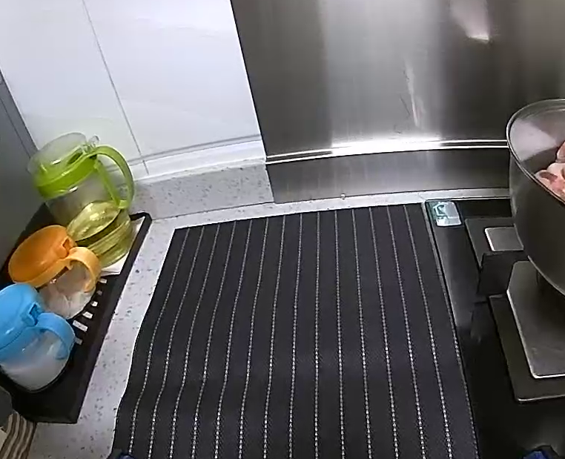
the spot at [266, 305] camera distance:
439 mm
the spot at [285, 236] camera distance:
517 mm
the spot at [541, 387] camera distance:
302 mm
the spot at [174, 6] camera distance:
432 mm
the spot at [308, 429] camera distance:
330 mm
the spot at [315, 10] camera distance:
429 mm
